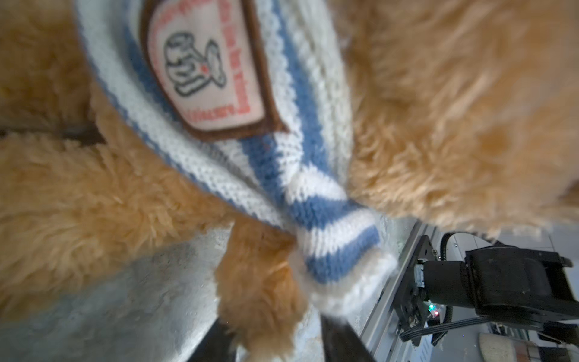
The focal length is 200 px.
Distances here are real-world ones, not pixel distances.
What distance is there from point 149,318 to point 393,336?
0.298m

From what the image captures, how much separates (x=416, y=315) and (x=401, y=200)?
335 mm

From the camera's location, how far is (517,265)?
0.825 ft

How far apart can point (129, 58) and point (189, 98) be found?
19 millimetres

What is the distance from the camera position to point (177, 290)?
0.131 meters

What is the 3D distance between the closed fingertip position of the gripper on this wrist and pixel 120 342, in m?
0.090

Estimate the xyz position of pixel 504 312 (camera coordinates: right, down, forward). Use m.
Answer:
(0.277, 0.136, 0.247)

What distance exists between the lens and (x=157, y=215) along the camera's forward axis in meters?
0.079

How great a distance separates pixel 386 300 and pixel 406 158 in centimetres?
28.9

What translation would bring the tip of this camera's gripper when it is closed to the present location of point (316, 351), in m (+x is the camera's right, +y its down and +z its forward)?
(0.036, 0.087, 0.094)

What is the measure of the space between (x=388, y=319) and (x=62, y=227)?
336 mm

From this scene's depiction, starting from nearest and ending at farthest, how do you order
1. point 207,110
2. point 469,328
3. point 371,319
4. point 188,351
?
point 207,110 → point 188,351 → point 371,319 → point 469,328

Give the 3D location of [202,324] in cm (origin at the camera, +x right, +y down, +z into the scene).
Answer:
(-5.1, 8.2, 13.5)

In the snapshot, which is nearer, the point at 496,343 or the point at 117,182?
the point at 117,182

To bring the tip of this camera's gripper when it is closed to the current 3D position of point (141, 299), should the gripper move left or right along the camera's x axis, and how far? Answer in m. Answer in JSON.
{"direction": "left", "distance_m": 0.080}

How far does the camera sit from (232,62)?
1.91 inches

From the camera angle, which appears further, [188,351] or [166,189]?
[188,351]

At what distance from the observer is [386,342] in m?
0.259

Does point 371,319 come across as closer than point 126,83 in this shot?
No

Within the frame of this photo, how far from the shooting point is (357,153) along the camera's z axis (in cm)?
5.9

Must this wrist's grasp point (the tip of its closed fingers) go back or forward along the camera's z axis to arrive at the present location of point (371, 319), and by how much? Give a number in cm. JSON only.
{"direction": "forward", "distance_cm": 15.8}

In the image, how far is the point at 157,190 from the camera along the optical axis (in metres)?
0.076

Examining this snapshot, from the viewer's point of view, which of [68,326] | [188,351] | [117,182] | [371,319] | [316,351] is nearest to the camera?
[117,182]

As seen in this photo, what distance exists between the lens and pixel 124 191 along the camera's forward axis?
75 millimetres

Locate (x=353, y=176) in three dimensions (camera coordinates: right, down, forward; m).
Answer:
(0.023, -0.005, 0.063)

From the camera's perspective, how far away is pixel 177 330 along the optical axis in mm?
126

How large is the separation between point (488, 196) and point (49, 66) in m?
0.147
